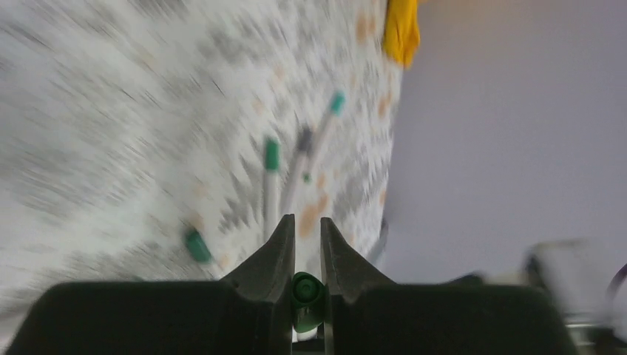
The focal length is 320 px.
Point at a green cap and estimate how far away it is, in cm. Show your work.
Position in the image: (270, 166)
Opposite edges: (272, 138), (272, 170)
Apparent span = 170 - 138 = 32 px
Actual span ~ 3.0 cm
Distance = focal length * actual span / apparent span = 320 * 3.0 / 32 = 30.0 cm
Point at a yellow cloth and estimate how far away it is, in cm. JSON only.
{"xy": [401, 37], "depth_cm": 49.4}
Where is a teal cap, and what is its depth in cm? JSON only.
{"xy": [338, 97], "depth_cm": 40.7}
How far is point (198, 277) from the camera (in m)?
0.260
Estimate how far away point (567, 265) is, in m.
0.151
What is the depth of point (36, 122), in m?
0.143
